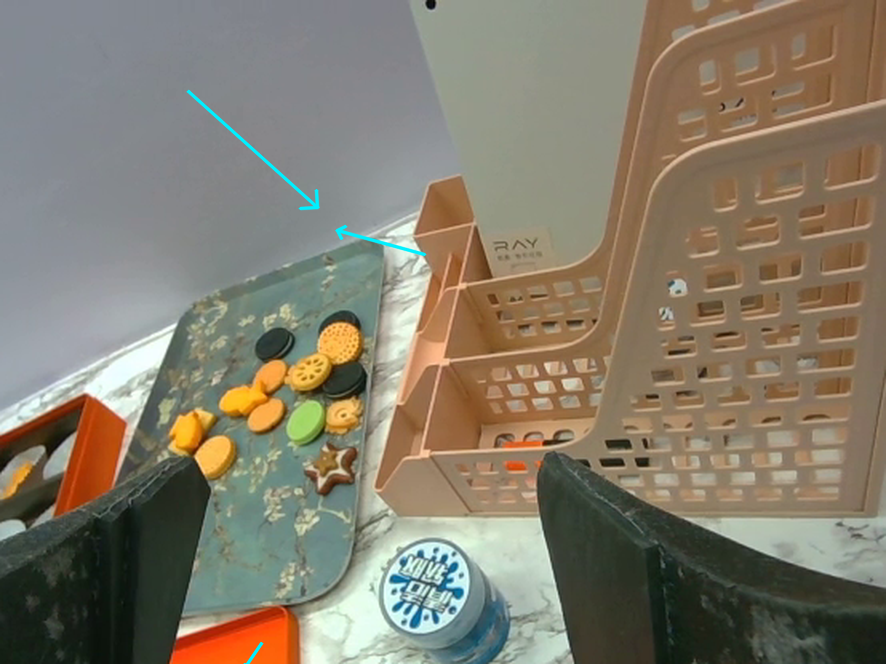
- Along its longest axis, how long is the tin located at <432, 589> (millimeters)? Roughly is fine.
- 91 mm
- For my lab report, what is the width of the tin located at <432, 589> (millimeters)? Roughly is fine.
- 60 mm
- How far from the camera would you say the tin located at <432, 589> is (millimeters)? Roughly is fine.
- 381 mm
